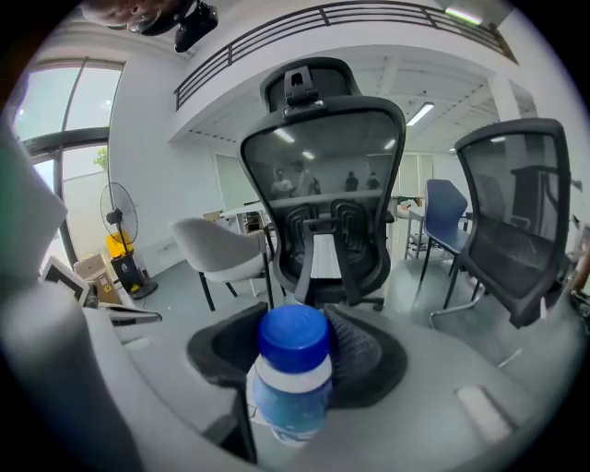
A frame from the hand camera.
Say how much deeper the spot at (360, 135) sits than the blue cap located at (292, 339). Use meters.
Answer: About 0.22 m.
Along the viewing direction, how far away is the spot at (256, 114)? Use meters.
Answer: About 2.34 m.
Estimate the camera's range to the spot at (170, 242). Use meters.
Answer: About 2.04 m.
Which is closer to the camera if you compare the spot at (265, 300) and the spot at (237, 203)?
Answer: The spot at (265, 300).
